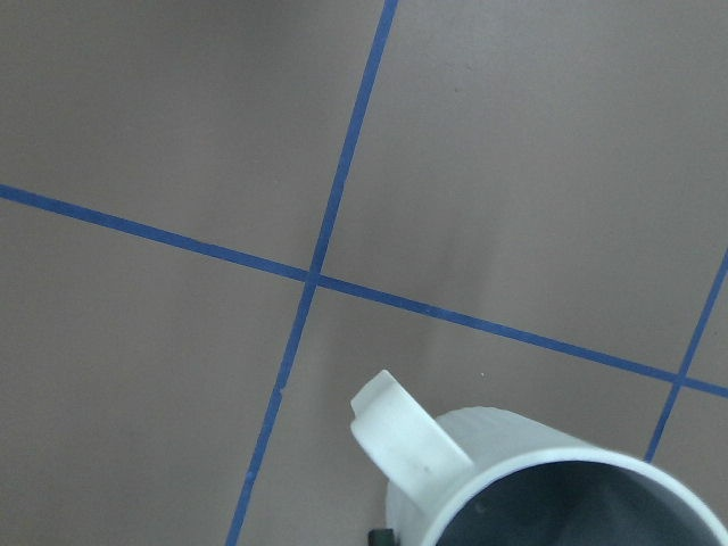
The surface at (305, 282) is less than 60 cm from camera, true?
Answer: yes
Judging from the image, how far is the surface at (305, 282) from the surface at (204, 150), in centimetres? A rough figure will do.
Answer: 13 cm
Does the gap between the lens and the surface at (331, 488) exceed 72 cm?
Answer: no
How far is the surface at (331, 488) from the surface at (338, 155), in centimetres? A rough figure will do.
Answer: 30 cm
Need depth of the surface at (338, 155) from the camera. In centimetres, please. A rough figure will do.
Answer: 44 cm
